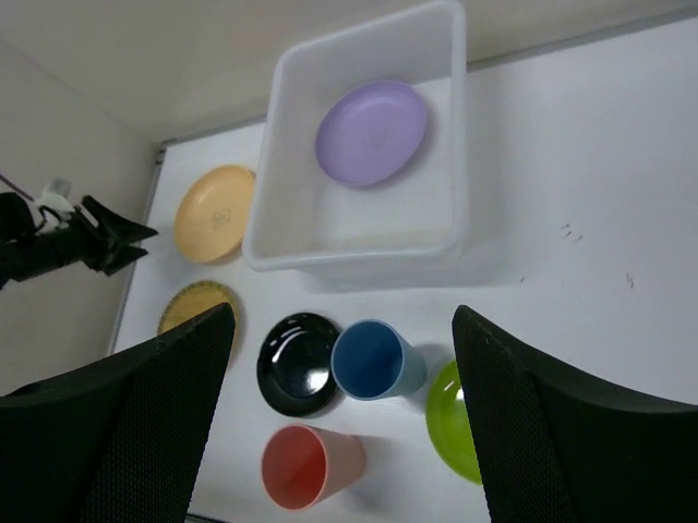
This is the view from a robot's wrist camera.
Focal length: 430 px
Prompt: Say whether the arm needs to shift left or right to align with the lime plate located at [447, 414].
Response: right

Prompt: left or right of the jaws: the pink cup located at [309, 462]
Response: left

Prompt: Where's the blue cup located at [376, 365] relative to the claw, left or right?
Response: right

Prompt: What depth would a depth sensor at the camera report for the lime plate located at [447, 414] (metres)? Leave out the unit.
Response: 0.521

